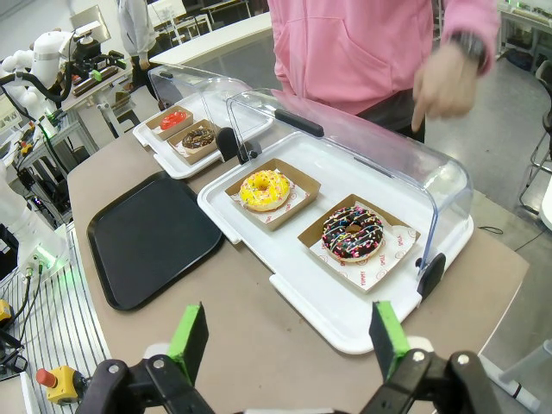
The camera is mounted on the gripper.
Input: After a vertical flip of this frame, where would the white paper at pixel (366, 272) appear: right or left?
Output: right
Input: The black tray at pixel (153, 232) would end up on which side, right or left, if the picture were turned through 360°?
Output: left
